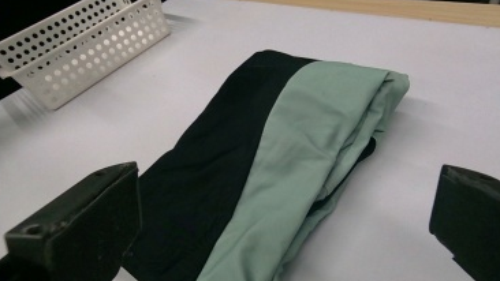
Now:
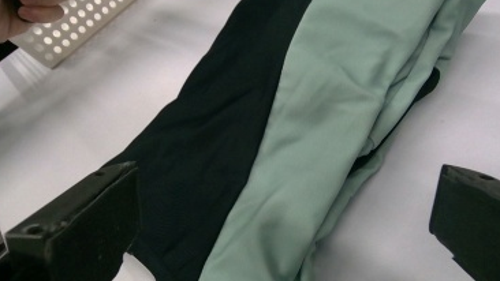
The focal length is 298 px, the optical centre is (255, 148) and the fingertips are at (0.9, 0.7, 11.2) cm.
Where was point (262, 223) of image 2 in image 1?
[243, 248]
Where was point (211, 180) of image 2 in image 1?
[203, 215]
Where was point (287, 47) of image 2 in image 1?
[266, 117]
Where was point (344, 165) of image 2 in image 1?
[305, 206]
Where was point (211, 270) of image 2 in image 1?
out of view
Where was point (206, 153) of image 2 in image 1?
[200, 193]
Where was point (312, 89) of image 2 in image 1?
[283, 149]
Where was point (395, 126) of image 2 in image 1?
[344, 179]
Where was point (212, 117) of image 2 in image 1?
[206, 165]
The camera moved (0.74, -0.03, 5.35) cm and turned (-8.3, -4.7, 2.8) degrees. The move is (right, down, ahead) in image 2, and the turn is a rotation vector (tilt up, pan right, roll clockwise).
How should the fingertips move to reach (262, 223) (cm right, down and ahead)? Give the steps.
Same point in image 1: (243, 248)
Lens distortion: small
Without the rotation = (243, 248) rotated by (8.3, 4.7, -2.8) degrees = (271, 202)
Disparity in y = 202 − 223 = -21 px
Pixels from centre = 202 − 148 = 54 px
Depth = (focal length × move down − pixels from centre × move ahead) ÷ disparity = (298 × (-0.03) − 54 × 5.35) ÷ (-21) = (-8.94 − 288.9) ÷ (-21) = -297.84 ÷ (-21) = 14.2 cm
Right of the camera = (x − centre x) × depth ÷ focal length = (262 − 255) × 14.2 ÷ 298 = 0.3 cm
Down from the camera = (y − centre y) × depth ÷ focal length = (223 − 148) × 14.2 ÷ 298 = 3.6 cm
From the fingertips = (right, down, depth) − fingertips = (0.3, 3.6, 14.2) − (0.9, 0.7, 11.2) = (-0.6, 2.9, 3.0) cm
Between the fingers? no
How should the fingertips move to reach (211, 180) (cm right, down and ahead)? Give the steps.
Same point in image 1: (203, 215)
Lens distortion: small
Without the rotation = (203, 215) rotated by (8.3, 4.7, -2.8) degrees = (231, 172)
Disparity in x = 231 − 211 = 20 px
Pixels from centre = 231 − 255 = -24 px
Depth = (focal length × move right − pixels from centre × move ahead) ÷ disparity = (298 × 0.74 − (-24) × 5.35) ÷ 20 = (220.52 − (-128.4)) ÷ 20 = 348.92 ÷ 20 = 17.4 cm
Right of the camera = (x − centre x) × depth ÷ focal length = (211 − 255) × 17.4 ÷ 298 = -2.6 cm
Down from the camera = (y − centre y) × depth ÷ focal length = (180 − 148) × 17.4 ÷ 298 = 1.9 cm
From the fingertips = (right, down, depth) − fingertips = (-2.6, 1.9, 17.4) − (0.9, 0.7, 11.2) = (-3.5, 1.2, 6.2) cm
Between the fingers? no
